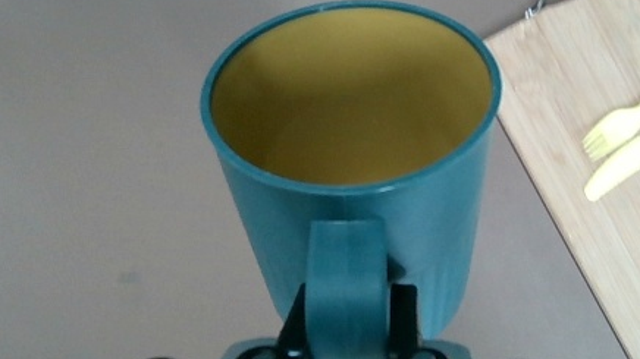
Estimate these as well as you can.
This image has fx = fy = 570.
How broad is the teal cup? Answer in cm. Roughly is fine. 7
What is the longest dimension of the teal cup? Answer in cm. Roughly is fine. 11
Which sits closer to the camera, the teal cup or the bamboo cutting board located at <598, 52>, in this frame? teal cup
